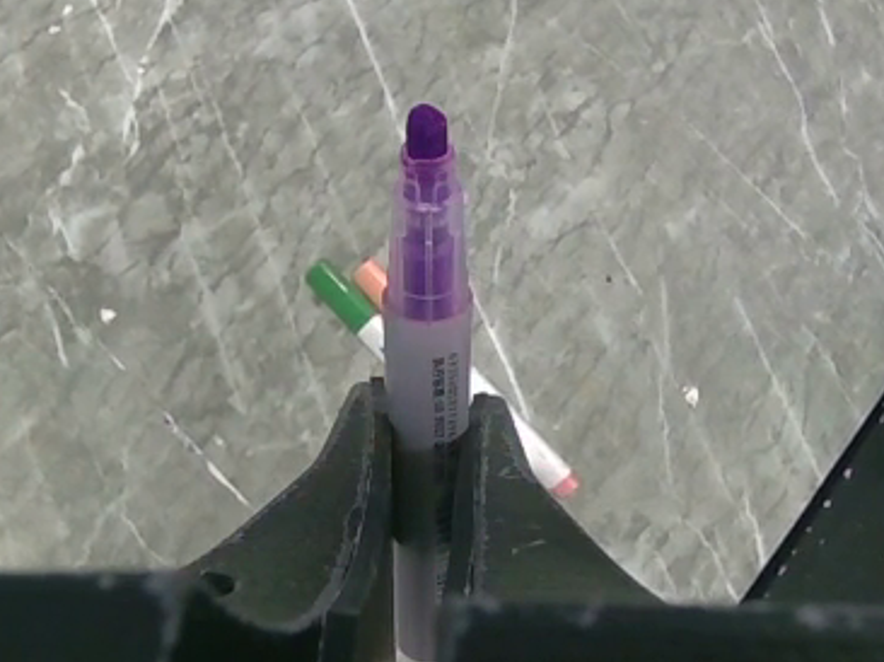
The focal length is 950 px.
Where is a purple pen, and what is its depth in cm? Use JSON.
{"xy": [428, 308], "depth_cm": 11.4}
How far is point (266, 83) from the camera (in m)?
0.40
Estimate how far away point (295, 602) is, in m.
0.07
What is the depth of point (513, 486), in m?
0.10
